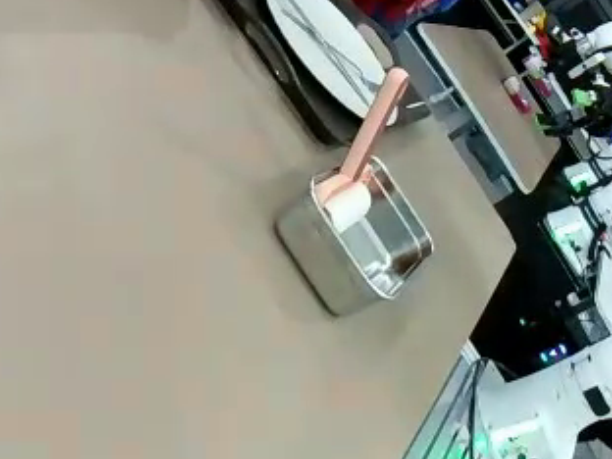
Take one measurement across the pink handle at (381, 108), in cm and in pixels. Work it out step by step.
Physical span ≈ 10.7 cm
Edge pixels: (349, 176), (401, 69)
Span in the image = √((401 - 349)² + (176 - 69)²) = 119 px
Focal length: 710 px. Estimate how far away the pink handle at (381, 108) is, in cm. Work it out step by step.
Distance = focal length · physical span / span in the image = 710 · 10.7 / 119 = 63.8 cm
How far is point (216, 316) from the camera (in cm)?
51.1
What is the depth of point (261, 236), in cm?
60.4
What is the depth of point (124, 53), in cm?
57.7
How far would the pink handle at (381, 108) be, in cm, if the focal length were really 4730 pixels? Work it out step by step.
Distance = focal length · physical span / span in the image = 4730 · 10.7 / 119 = 425.3 cm
